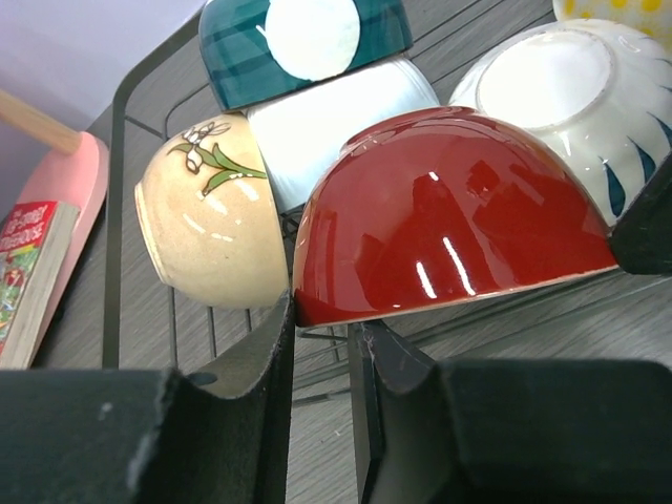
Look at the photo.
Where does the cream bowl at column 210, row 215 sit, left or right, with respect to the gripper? Left.
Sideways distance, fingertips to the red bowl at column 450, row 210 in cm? Right: 3.5 centimeters.
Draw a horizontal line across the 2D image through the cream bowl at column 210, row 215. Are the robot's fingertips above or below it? Below.
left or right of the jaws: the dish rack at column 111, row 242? Left.
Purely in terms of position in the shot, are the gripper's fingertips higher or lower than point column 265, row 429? Higher.
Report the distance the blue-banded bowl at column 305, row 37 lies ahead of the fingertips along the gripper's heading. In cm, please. 11.1 centimeters.
